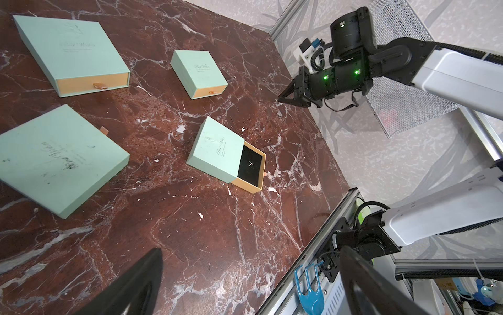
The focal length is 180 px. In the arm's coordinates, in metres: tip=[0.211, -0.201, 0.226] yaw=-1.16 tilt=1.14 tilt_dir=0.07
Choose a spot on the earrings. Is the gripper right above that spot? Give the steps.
Earrings: pixel (250, 164)
Spot straight below the gripper: (157, 267)
Offset right in the image ≈ 0.139 m
Offset up in the image ≈ 0.186 m
Image right, in the arm's axes = (cos(yaw), sin(yaw)) = (cos(-1.16), sin(-1.16)) = (0.399, -0.917)
Image up, in the arm's axes = (-sin(yaw), cos(yaw)) = (0.917, 0.399)
Move = offset right × image right + offset up × image up = 0.139 × (0.399, -0.917) + 0.186 × (0.917, 0.399) = (0.226, -0.053) m
Goal = tip + move = (0.211, -0.201) + (0.226, -0.053) = (0.437, -0.254) m
Length of the move = √(0.226² + (-0.053)²) = 0.232 m
Lined up (within 0.02 m)? 0.232 ≥ 0.02, so no
